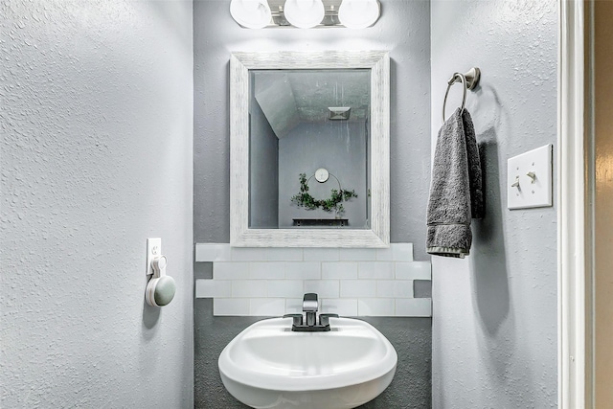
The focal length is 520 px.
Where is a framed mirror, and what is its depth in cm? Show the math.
Location: (308, 148)
Endpoints: (308, 246), (310, 53)
Size in pixels = √((310 - 308)² + (246 - 53)²) = 193 px
Physical size ≈ 65.1 cm
Depth = focal length × physical size / size in pixels = 520 × 65.1 / 193 = 175.4 cm
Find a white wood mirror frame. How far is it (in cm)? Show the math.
Location: (375, 164)
Endpoints: (306, 246), (312, 53)
Size in pixels = √((312 - 306)² + (246 - 53)²) = 193 px
Physical size ≈ 64.9 cm
Depth = focal length × physical size / size in pixels = 520 × 64.9 / 193 = 174.9 cm
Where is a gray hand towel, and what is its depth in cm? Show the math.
Location: (455, 189)
Endpoints: (447, 256), (461, 110)
Size in pixels = √((461 - 447)² + (256 - 110)²) = 147 px
Physical size ≈ 36.5 cm
Depth = focal length × physical size / size in pixels = 520 × 36.5 / 147 = 129.1 cm
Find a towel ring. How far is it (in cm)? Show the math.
Location: (465, 83)
Endpoints: (442, 122), (476, 67)
Size in pixels = √((476 - 442)² + (122 - 67)²) = 65 px
Physical size ≈ 16.7 cm
Depth = focal length × physical size / size in pixels = 520 × 16.7 / 65 = 133.6 cm
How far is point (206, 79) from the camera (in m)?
1.76
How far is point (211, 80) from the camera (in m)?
1.76
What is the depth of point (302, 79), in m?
1.76
